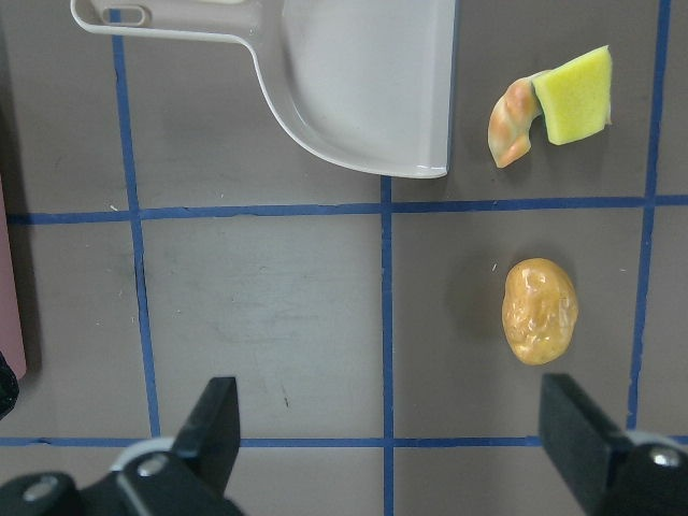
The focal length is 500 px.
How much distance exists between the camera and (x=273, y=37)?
0.445m

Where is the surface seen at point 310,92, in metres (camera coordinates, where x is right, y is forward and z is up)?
(-0.038, 0.452, 0.147)

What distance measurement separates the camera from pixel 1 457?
1.743ft

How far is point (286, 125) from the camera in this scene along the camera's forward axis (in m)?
0.418

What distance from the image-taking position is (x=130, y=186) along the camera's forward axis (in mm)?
474

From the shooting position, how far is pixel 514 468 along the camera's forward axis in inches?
20.06

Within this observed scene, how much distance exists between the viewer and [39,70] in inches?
18.05

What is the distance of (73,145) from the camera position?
0.470 m

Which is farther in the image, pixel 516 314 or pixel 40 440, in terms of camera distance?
pixel 40 440

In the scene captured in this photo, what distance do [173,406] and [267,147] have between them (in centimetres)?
27.9

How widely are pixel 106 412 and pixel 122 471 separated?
0.487 meters

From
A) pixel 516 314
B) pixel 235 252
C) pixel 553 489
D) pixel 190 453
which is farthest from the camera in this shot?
pixel 553 489

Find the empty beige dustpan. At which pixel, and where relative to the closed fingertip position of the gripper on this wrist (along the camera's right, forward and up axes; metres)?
[364, 74], offset (0.000, 0.288, 0.201)

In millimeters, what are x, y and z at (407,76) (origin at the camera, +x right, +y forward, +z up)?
(49, 446, 160)

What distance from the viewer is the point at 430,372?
495 millimetres

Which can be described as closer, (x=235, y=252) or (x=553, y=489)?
(x=235, y=252)

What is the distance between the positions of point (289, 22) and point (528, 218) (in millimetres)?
278

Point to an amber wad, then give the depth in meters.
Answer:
(539, 309), 0.435 meters

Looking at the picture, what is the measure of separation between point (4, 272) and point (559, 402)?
518 mm
